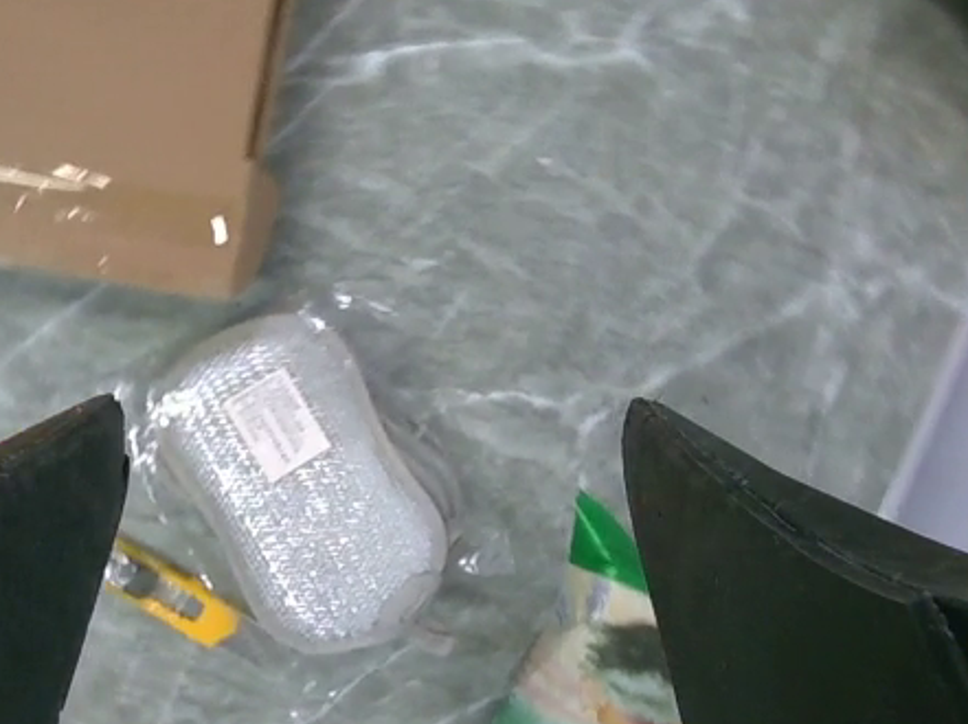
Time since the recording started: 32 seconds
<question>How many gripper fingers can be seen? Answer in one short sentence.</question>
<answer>Two gripper fingers can be seen.</answer>
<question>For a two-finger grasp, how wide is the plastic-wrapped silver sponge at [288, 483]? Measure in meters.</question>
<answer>0.084 m</answer>
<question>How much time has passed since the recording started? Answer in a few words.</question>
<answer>32 seconds</answer>
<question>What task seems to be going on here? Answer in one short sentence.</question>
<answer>The gripper seems to be reaching toward items on a table, perhaps to pick one up.</answer>
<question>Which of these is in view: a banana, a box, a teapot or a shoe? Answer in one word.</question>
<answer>Box</answer>
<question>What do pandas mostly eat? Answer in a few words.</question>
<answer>Mostly bamboo</answer>
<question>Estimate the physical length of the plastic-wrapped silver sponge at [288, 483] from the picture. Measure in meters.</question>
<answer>0.152 m</answer>
